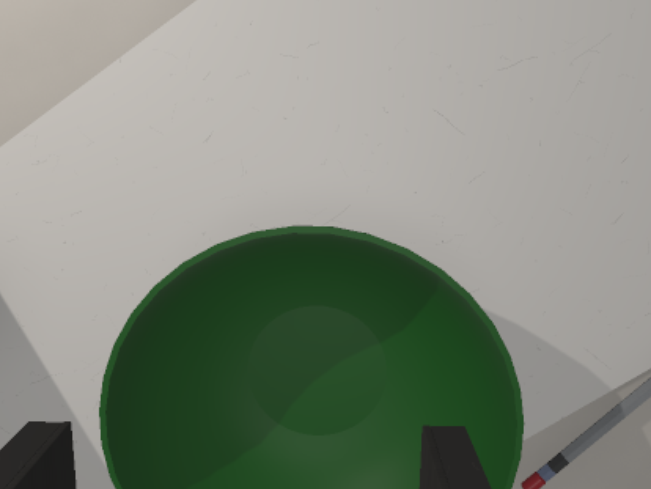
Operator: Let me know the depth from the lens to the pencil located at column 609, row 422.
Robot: The depth is 13.3 in.
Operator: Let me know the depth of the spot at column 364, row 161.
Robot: The depth is 12.5 in.
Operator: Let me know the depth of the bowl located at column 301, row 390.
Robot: The depth is 13.5 in.
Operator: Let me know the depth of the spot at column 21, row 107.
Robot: The depth is 12.7 in.
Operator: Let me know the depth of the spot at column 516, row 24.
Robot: The depth is 11.9 in.
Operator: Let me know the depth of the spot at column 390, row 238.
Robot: The depth is 12.9 in.
